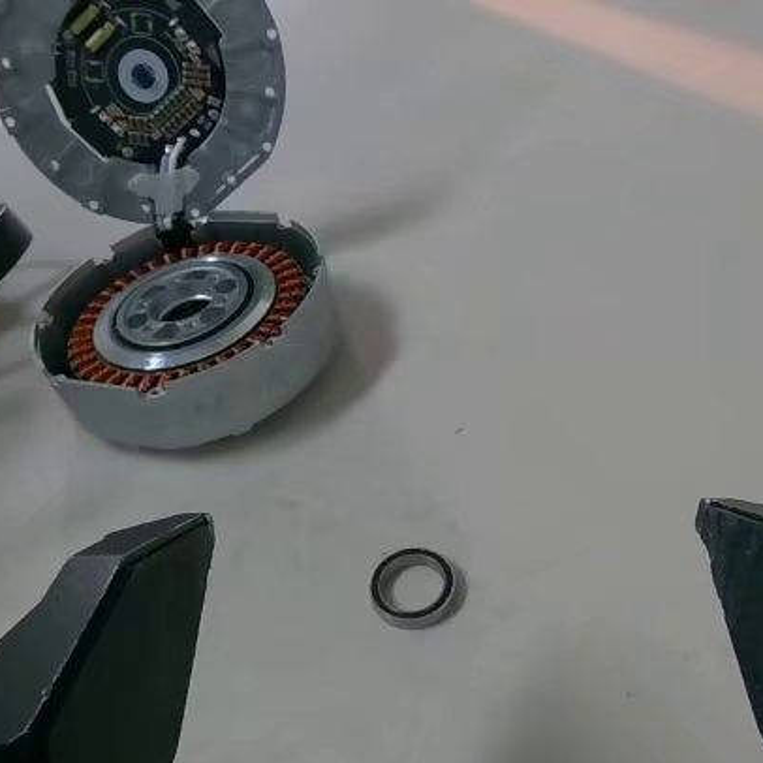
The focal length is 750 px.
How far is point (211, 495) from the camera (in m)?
0.216
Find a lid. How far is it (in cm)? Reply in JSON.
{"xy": [143, 104], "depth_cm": 24.7}
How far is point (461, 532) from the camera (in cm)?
18.9
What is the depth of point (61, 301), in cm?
25.0
